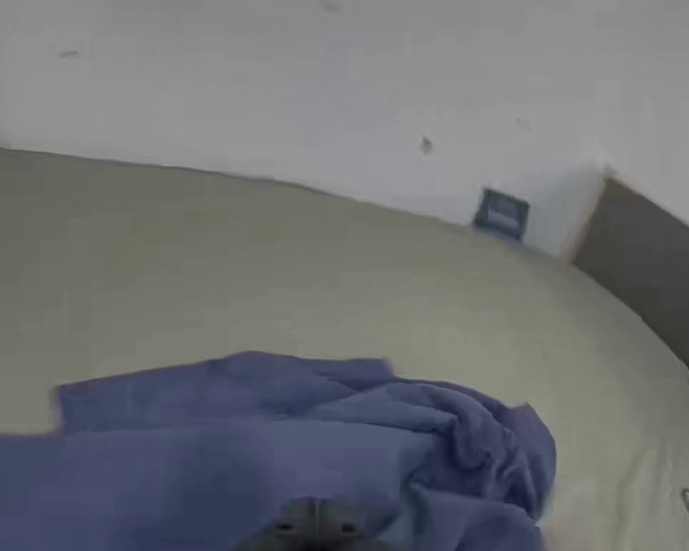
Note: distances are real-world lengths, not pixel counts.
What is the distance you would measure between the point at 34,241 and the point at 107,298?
7.89 inches

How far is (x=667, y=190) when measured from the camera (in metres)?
1.252

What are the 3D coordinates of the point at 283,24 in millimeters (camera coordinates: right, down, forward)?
(-138, -630, 891)

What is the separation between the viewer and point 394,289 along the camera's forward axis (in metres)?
0.660

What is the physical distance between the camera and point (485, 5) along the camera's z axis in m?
0.916

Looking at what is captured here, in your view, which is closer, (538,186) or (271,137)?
(271,137)

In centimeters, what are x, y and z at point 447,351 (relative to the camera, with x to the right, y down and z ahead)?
(14.4, 10.2, 54.3)

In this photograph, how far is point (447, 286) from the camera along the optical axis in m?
0.732

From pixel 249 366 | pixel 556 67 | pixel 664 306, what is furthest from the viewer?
pixel 556 67

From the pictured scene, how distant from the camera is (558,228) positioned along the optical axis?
4.206ft

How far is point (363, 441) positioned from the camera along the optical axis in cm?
30.3

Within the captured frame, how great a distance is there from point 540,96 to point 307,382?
111.8cm

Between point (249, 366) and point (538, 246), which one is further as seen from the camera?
point (538, 246)

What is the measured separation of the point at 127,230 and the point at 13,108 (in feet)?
2.455

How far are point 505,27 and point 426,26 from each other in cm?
23.1

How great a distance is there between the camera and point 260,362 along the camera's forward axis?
0.394m

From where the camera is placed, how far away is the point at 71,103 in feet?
2.877

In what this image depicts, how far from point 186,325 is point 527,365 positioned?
1.600ft

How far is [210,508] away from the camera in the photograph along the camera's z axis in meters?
0.230

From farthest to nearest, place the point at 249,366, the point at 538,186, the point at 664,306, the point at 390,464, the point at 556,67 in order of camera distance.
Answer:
the point at 538,186, the point at 556,67, the point at 664,306, the point at 249,366, the point at 390,464

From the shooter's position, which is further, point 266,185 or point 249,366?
point 266,185

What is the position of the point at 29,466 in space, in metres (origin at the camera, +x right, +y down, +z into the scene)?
(-0.233, 0.133, 0.215)

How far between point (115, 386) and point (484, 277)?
72.3 cm
